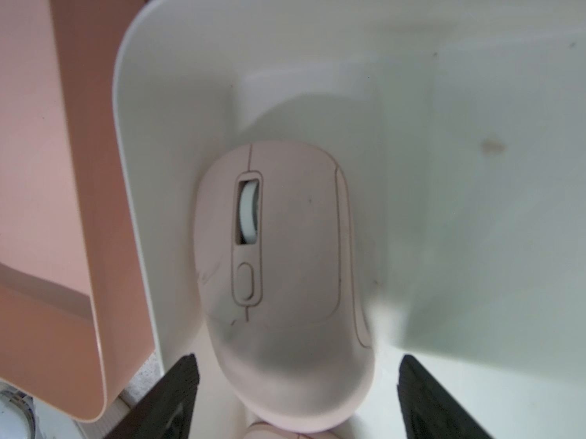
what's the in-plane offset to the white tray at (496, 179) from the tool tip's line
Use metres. right 0.062, up 0.060
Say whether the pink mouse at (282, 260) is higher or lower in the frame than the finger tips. higher
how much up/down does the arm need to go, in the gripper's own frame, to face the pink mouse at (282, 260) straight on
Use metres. up 0.040
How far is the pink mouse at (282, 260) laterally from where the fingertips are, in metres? left 0.004
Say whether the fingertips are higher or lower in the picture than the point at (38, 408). higher
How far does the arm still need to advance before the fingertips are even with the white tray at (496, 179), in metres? 0.015
